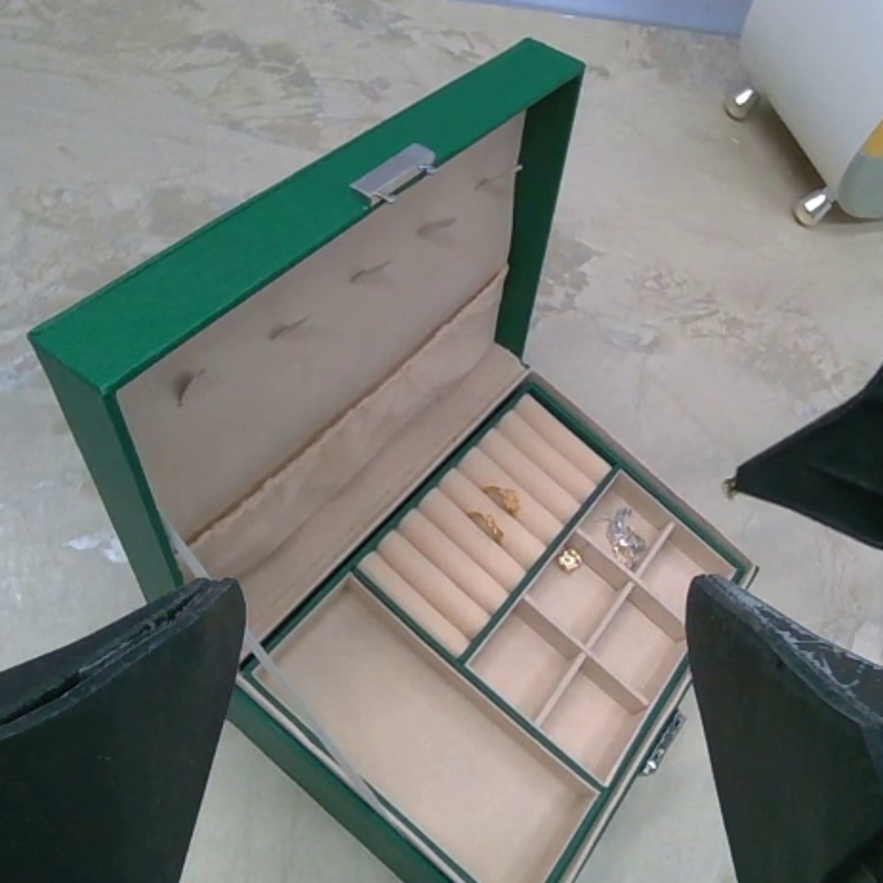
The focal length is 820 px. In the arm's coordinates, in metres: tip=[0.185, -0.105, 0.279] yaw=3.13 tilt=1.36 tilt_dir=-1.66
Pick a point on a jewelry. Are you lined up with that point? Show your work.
Jewelry: at (506, 496)
Going straight down, the gripper lands at: (293, 793)
Offset right in the image ≈ 0.081 m
Offset up in the image ≈ 0.135 m
Image right, in the arm's axes = (cos(yaw), sin(yaw)) = (cos(3.13), sin(3.13)) = (-1.000, 0.012)
Image up, in the arm's axes = (-sin(yaw), cos(yaw)) = (-0.012, -1.000)
Move = offset right × image right + offset up × image up = 0.081 × (-1.000, 0.012) + 0.135 × (-0.012, -1.000) = (-0.083, -0.134) m
Goal = tip + move = (0.185, -0.105) + (-0.083, -0.134) = (0.102, -0.239) m
Length of the move = √((-0.083)² + (-0.134)²) = 0.158 m
Lined up (within 0.02 m)? 0.158 ≥ 0.02, so no
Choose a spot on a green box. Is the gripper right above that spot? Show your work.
Green box: at (309, 409)
Going straight down, the gripper lands at: (293, 793)
Offset right in the image ≈ -0.022 m
Offset up in the image ≈ 0.123 m
Image right, in the arm's axes = (cos(yaw), sin(yaw)) = (cos(3.13), sin(3.13)) = (-1.000, 0.012)
Image up, in the arm's axes = (-sin(yaw), cos(yaw)) = (-0.012, -1.000)
Move = offset right × image right + offset up × image up = -0.022 × (-1.000, 0.012) + 0.123 × (-0.012, -1.000) = (0.021, -0.123) m
Goal = tip + move = (0.185, -0.105) + (0.021, -0.123) = (0.206, -0.228) m
Length of the move = √(0.021² + (-0.123)²) = 0.125 m
Lined up (within 0.02 m)? 0.125 ≥ 0.02, so no
